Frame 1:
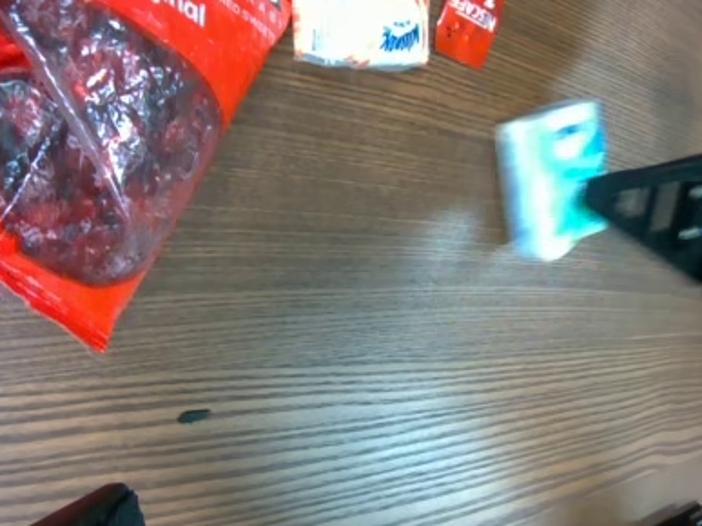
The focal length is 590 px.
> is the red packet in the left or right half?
right
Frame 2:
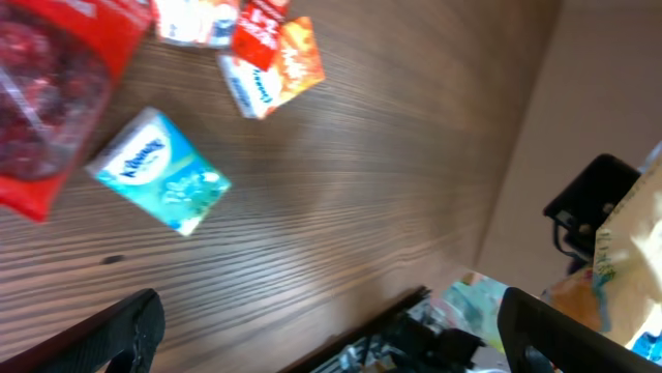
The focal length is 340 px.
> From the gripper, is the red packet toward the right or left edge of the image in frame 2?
left
